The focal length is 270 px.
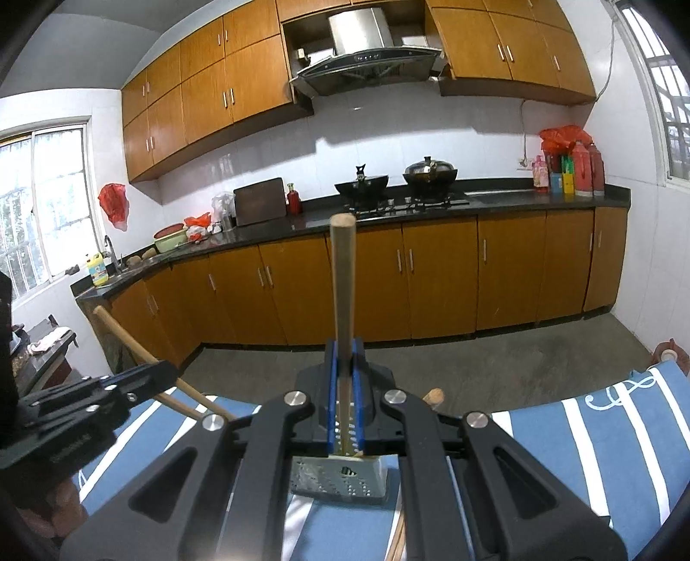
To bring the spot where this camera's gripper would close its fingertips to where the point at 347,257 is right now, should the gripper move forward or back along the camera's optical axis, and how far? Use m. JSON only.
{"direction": "back", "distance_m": 0.056}

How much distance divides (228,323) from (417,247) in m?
1.27

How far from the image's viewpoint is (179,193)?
1.95m

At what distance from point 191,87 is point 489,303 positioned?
234.1 cm

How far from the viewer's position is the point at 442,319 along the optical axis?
4.521 ft

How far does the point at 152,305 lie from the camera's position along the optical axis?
1.36 metres

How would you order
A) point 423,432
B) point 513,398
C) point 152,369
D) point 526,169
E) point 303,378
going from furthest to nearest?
1. point 526,169
2. point 513,398
3. point 152,369
4. point 303,378
5. point 423,432

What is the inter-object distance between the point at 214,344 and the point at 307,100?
6.084 ft

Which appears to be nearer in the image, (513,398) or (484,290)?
(513,398)

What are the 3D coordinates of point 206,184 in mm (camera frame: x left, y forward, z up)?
(1141, 1879, 807)

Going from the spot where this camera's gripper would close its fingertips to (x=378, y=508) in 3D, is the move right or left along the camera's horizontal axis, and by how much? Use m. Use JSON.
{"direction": "right", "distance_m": 0.040}

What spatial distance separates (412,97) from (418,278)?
3.944 ft

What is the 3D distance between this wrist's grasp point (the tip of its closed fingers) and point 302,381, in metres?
0.04

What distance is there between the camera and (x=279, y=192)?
1773 mm

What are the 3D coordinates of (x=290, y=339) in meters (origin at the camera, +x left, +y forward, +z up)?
(0.330, 1.594, -0.358)

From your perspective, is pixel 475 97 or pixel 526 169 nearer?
pixel 475 97

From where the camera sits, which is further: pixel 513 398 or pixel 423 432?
pixel 513 398

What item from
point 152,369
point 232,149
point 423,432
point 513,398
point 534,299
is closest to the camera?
point 423,432

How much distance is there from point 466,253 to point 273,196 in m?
1.33

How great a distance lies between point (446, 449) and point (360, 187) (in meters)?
1.38

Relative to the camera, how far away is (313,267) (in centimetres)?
136.8

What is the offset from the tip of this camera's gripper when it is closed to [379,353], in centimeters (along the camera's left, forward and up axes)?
(-20.2, 135.6, -37.7)

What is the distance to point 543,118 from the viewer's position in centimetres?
122.1

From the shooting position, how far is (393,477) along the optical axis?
0.27m

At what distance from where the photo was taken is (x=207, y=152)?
5.788 feet

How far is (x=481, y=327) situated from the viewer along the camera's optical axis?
4.451 ft

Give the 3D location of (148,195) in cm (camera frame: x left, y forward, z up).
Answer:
(179.9, 184.8, 79.1)
